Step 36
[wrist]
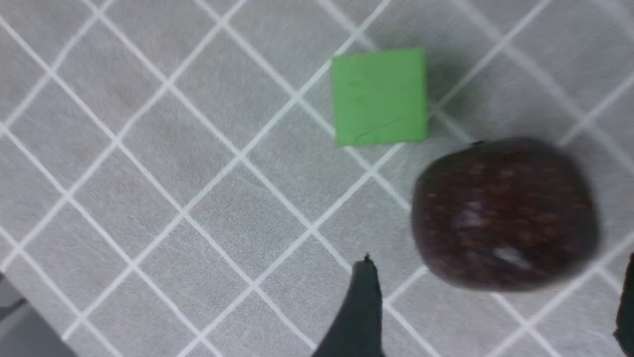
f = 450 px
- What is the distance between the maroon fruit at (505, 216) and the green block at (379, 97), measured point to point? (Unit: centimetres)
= 6.2
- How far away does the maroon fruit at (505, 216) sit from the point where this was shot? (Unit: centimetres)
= 14.1
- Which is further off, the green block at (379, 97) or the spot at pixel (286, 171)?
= spot at pixel (286, 171)
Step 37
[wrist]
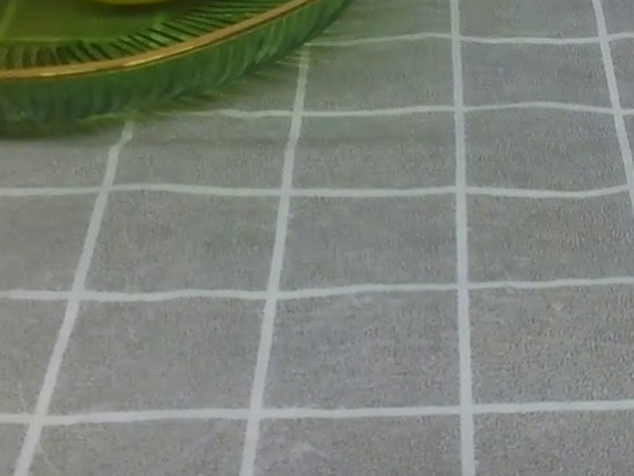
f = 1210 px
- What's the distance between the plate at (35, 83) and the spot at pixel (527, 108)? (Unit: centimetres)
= 13.9
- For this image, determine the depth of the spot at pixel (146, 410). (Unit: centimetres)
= 28.4
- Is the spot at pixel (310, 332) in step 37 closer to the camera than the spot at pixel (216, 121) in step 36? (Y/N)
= N.
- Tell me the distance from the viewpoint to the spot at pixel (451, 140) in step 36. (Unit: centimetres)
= 19.8
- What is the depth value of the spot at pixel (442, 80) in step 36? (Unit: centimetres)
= 19.6
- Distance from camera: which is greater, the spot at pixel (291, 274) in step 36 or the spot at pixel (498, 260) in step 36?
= spot at pixel (291, 274) in step 36
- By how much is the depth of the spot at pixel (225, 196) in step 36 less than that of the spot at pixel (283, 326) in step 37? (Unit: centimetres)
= 8.7
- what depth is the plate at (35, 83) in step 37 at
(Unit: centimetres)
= 32.2
